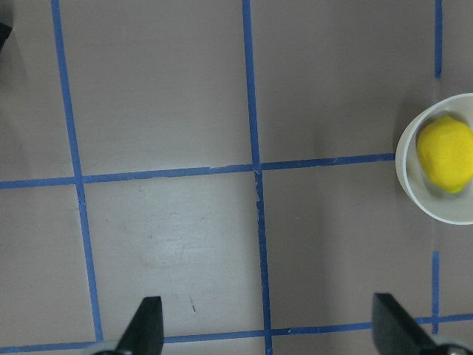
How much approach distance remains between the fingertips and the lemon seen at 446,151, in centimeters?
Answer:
25 cm
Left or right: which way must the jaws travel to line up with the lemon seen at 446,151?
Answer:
right
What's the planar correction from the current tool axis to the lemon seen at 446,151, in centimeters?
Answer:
23 cm to the right; 6 cm up
